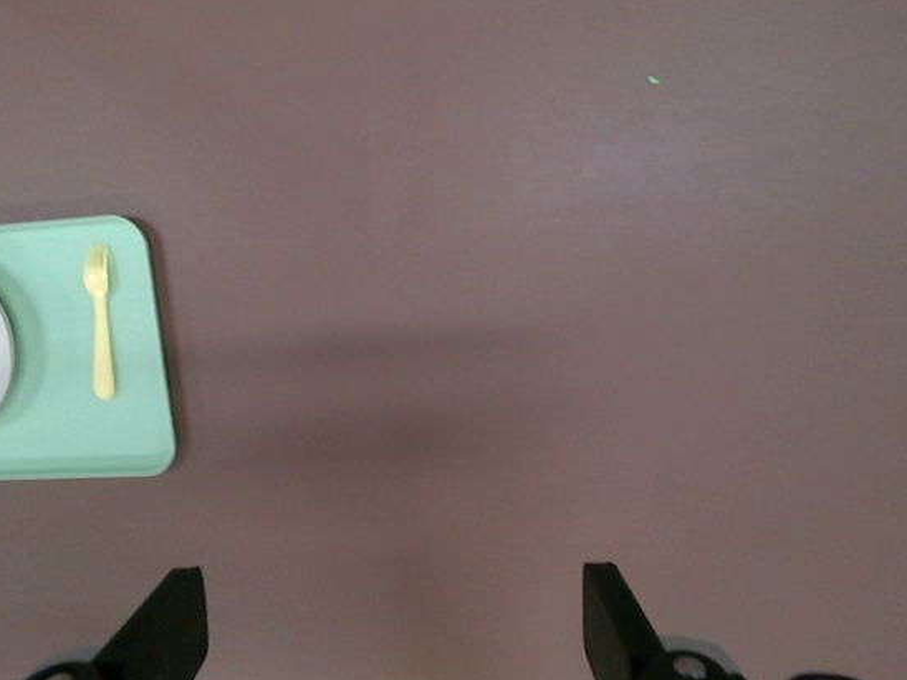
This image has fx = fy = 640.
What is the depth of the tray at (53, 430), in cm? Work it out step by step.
Physical span ≈ 27.0 cm
Opposite edges: (32, 224), (40, 477)
Span in pixels = sqrt((40 - 32)^2 + (477 - 224)^2) = 253 px
Depth = focal length * physical span / span in pixels = 640 * 27.0 / 253 = 68.3 cm
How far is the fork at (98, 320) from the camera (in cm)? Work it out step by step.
Physical span ≈ 15.5 cm
Opposite edges: (95, 245), (102, 397)
Span in pixels = sqrt((102 - 95)^2 + (397 - 245)^2) = 152 px
Depth = focal length * physical span / span in pixels = 640 * 15.5 / 152 = 65.3 cm
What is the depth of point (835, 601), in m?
0.600
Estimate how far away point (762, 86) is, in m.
0.533
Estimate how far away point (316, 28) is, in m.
0.572
